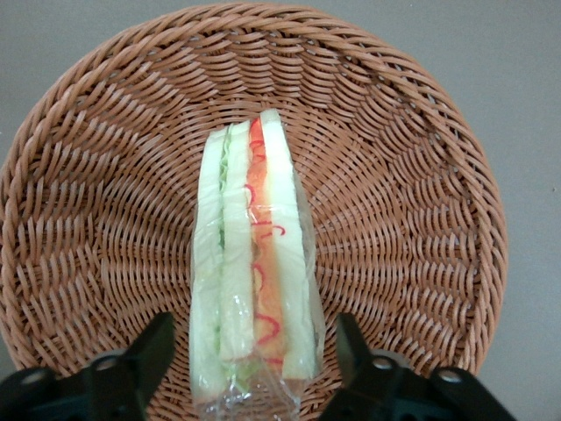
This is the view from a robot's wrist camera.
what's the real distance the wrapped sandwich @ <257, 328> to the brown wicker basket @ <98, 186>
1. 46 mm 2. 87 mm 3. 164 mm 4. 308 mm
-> 3
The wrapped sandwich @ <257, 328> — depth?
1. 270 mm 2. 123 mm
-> 2
